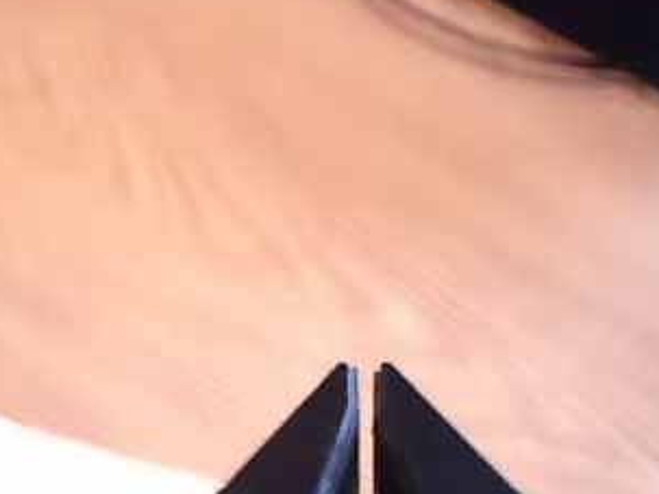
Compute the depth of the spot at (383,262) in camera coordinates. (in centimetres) 36.9
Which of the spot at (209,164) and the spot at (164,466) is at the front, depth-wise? spot at (164,466)
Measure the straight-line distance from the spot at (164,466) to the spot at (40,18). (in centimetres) 21.4
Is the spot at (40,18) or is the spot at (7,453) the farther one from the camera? spot at (40,18)
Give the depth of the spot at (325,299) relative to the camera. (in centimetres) 36.1
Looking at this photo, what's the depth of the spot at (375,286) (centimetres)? 36.4
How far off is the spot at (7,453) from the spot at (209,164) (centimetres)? 13.1
